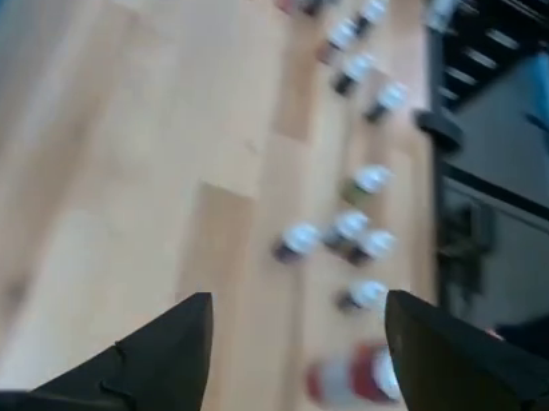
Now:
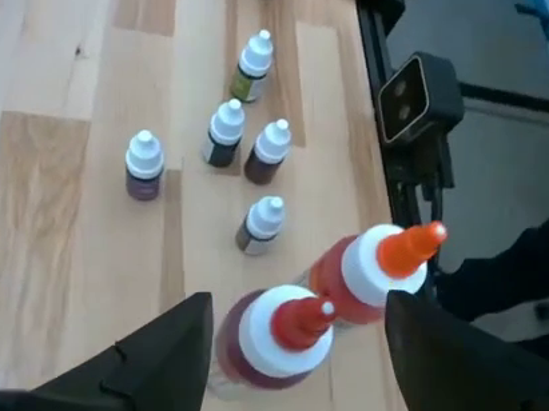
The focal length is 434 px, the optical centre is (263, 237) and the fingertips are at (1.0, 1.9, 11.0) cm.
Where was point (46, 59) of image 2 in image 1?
[228, 145]
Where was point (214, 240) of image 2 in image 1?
[324, 301]
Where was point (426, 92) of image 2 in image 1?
[475, 229]
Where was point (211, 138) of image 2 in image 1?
[336, 231]
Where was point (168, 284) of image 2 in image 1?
[294, 334]
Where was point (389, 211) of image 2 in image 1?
[437, 300]
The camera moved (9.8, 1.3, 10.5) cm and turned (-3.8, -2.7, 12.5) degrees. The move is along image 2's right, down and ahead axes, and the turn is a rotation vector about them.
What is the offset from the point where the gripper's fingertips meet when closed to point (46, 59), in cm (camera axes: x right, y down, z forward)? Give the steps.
In image 1: (228, 145)
Lens distortion: small
Corrected for the turn = (228, 145) rotated by (3.8, 2.7, -12.5) degrees = (226, 123)
Shift in x = 226 - 46 = 180 px
Pixels from centre = 226 - 263 = -37 px
Depth = (focal length × move right - pixels from centre × move ahead) / shift = (434 × 9.8 - (-37) × 10.5) / 180 = (4253.2 - (-388.5)) / 180 = 4641.7 / 180 = 25.8 cm
Right of the camera ≈ -13.1 cm
Down from the camera ≈ -10.7 cm
From the fingertips = (right, down, depth) - fingertips = (-13.1, -10.7, 25.8) - (1.0, 1.9, 11.0) = (-14.1, -12.6, 14.8) cm
Between the fingers? no
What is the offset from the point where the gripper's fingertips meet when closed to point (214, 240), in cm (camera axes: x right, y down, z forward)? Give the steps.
In image 1: (324, 301)
Lens distortion: small
Corrected for the turn = (324, 301) rotated by (3.8, 2.7, -12.5) degrees = (354, 256)
Shift in x = 354 - 214 = 140 px
Pixels from centre = 354 - 263 = 91 px
Depth = (focal length × move right - pixels from centre × move ahead) / shift = (434 × 9.8 - 91 × 10.5) / 140 = (4253.2 - 955.5) / 140 = 3297.7 / 140 = 23.6 cm
Right of the camera = (x - centre x) × depth / focal length = (214 - 263) × 23.6 / 434 = -2.7 cm
Down from the camera = (y - centre y) × depth / focal length = (240 - 237) × 23.6 / 434 = 0.2 cm
From the fingertips = (right, down, depth) - fingertips = (-2.7, 0.2, 23.6) - (1.0, 1.9, 11.0) = (-3.7, -1.7, 12.6) cm
Between the fingers? no
